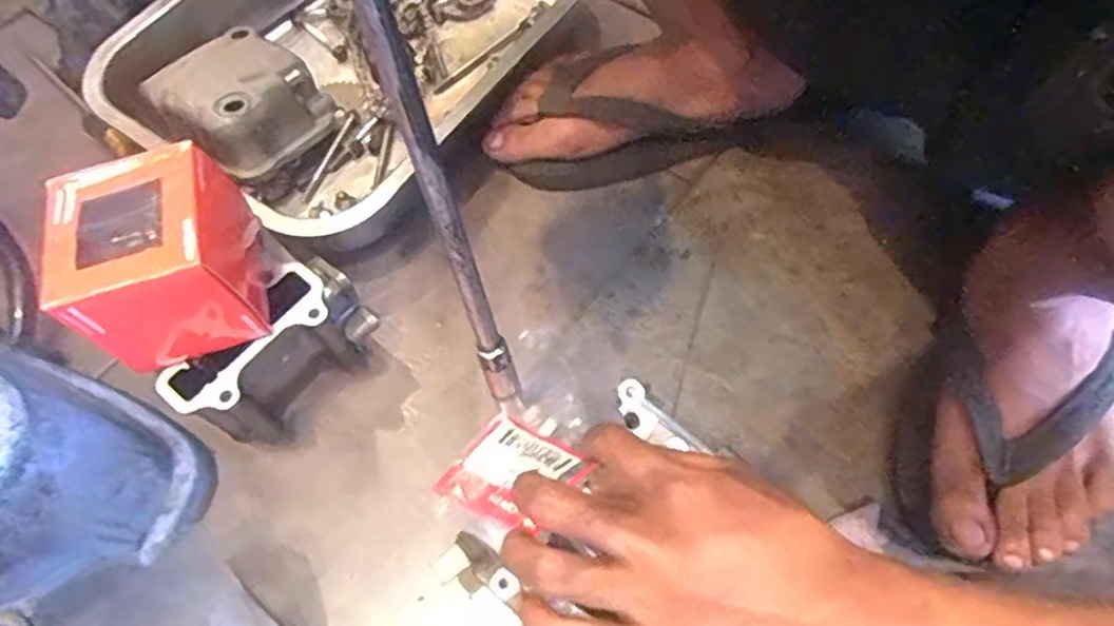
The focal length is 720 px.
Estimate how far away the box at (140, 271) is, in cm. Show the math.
Edge pixels: (40, 268), (269, 268)
Real size ≈ 12.0 cm
Size in pixels = 269 − 40 = 229 px
Distance = focal length × real size / size in pixels = 720 × 12.0 / 229 = 37.7 cm
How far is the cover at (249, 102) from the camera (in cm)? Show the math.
Edge pixels: (198, 47), (285, 165)
Real size ≈ 10.9 cm
Size in pixels = √((285 − 198)² + (165 − 47)²) = 147 px
Distance = focal length × real size / size in pixels = 720 × 10.9 / 147 = 53.4 cm
